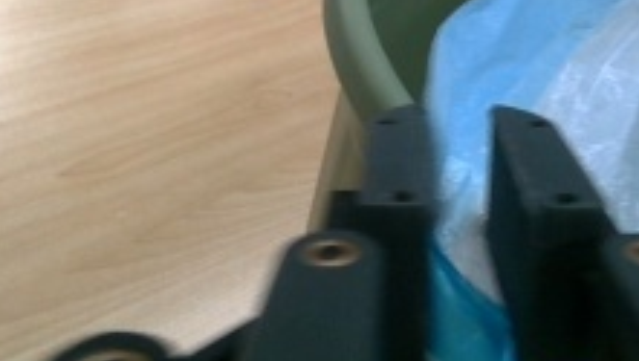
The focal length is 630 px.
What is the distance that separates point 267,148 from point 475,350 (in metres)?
0.310

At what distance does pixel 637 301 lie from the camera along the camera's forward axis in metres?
0.060

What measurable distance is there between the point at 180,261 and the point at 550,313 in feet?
0.880

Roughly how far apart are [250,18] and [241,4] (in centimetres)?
1.7

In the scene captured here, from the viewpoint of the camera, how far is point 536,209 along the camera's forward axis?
0.075m

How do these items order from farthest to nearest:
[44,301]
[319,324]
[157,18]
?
[157,18] > [44,301] > [319,324]

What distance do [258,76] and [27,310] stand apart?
0.212m

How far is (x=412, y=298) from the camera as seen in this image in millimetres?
81

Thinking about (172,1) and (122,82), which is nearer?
(122,82)

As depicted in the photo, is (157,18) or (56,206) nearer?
(56,206)

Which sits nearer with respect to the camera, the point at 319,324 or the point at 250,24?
the point at 319,324

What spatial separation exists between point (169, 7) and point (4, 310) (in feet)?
0.827

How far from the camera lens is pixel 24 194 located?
1.086ft

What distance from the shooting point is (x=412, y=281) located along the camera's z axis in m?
0.081

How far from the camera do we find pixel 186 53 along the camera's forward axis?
43.6 cm

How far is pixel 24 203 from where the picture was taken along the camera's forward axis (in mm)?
328

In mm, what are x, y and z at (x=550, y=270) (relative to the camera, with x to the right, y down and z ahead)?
(29, 11, 75)

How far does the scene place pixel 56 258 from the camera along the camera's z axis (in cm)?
31.2

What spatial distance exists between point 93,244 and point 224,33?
199mm

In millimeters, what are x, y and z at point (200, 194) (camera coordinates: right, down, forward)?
(-63, 8, 357)

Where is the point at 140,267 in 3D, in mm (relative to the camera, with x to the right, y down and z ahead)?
(-84, 42, 318)

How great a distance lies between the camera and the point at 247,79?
17.06 inches

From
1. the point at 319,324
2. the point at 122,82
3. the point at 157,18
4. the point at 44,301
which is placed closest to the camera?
the point at 319,324
